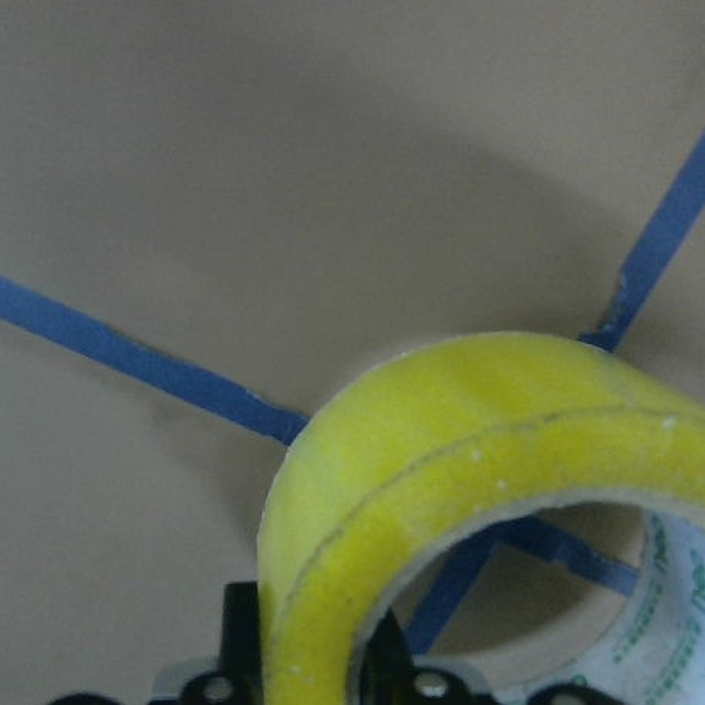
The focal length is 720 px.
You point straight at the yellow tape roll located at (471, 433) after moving 0.03 metres right and 0.05 metres up.
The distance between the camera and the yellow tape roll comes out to 0.12 metres.
